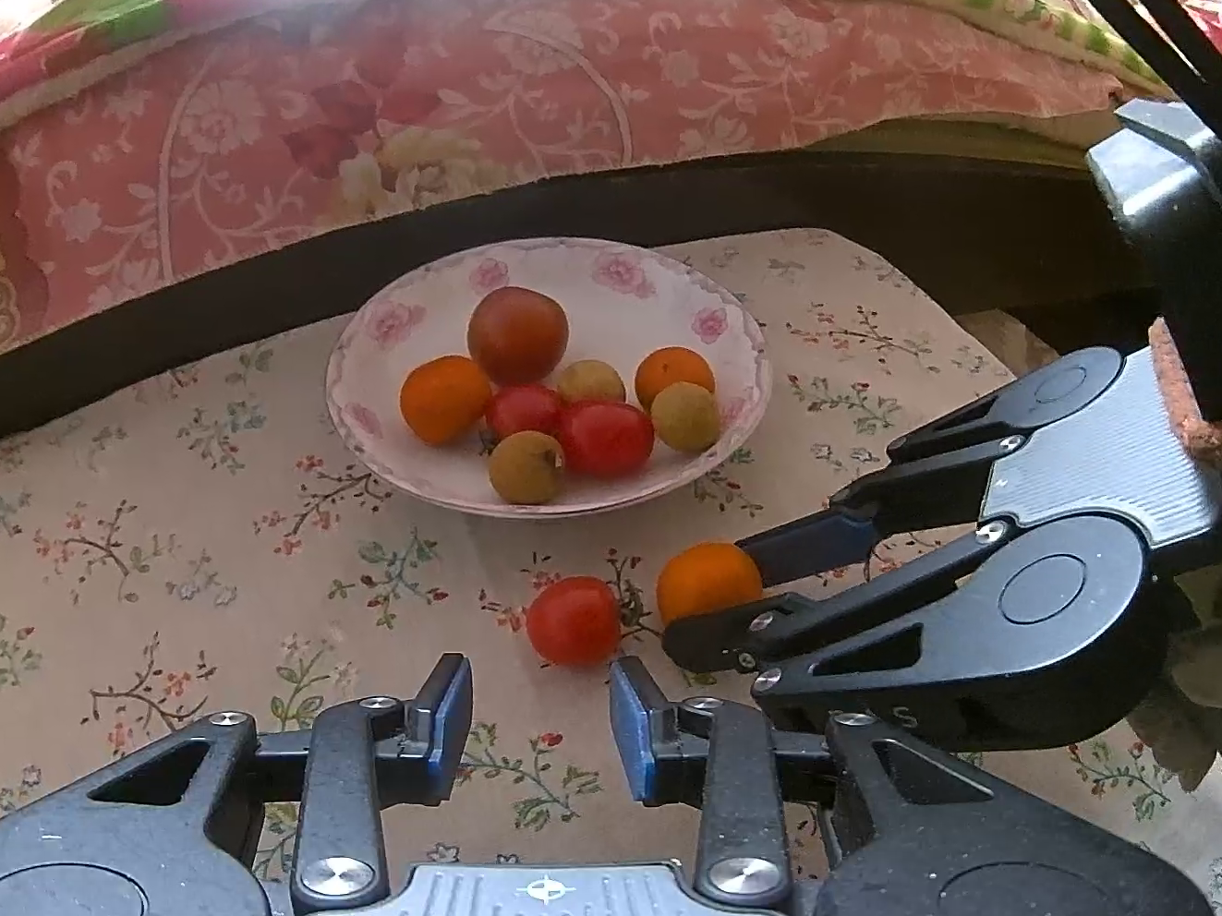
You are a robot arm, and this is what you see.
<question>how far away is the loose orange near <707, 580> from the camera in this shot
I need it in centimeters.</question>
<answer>approx. 21 centimeters</answer>
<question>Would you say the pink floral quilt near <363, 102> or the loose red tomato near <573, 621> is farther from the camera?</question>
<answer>the pink floral quilt</answer>
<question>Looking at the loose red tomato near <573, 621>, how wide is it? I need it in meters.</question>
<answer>approx. 0.03 meters</answer>
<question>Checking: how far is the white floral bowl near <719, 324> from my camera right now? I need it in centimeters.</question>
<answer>approx. 30 centimeters</answer>
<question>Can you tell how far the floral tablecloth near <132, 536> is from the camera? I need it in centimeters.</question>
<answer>approx. 26 centimeters</answer>
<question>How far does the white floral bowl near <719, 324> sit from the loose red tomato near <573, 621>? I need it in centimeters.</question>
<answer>approx. 16 centimeters</answer>
